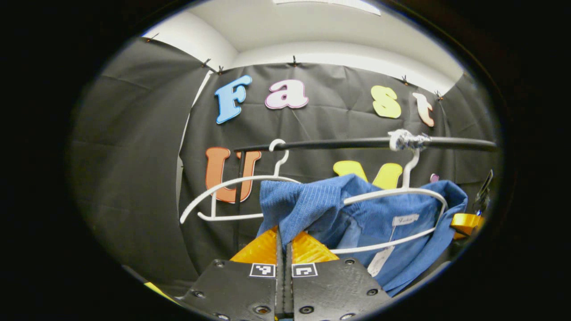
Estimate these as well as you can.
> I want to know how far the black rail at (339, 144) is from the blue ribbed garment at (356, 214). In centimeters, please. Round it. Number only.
12
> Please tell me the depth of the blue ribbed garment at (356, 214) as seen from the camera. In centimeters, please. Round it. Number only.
15
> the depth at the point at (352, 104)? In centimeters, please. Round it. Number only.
58
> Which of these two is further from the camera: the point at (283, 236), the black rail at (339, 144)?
black rail at (339, 144)
